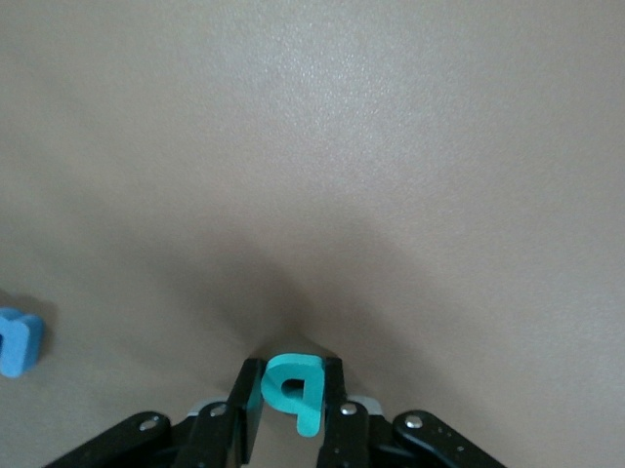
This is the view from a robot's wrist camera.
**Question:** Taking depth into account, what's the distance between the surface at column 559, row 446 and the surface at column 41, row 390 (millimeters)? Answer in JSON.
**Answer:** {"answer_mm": 226}

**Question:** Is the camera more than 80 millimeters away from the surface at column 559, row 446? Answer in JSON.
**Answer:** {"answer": true}

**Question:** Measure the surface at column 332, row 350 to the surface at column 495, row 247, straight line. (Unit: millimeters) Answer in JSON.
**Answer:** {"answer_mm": 79}

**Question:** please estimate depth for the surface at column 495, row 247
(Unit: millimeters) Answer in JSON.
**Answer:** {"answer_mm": 152}

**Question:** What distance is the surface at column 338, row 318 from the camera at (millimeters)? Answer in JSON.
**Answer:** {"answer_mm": 157}

